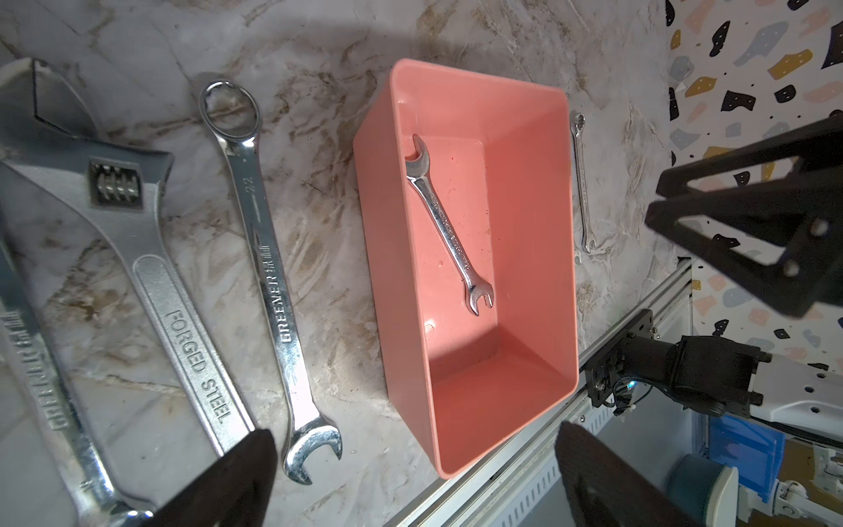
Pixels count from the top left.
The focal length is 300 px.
Q: Find: distance between gripper tips and the slim wrench at (578, 119). (Unit: inches) Roughly is fine. Leave out the unit.
A: 17
Q: Identify whether the long wrench at (109, 180) is left or right of the gripper in the image.
A: left
Q: Check: the salmon-pink storage box at (478, 374) lies to the left of the end effector? Return a boolean.
A: false
Q: Looking at this wrist-camera photo, should the end effector go up or down to be pointed right at the long wrench at (109, 180)?
A: up
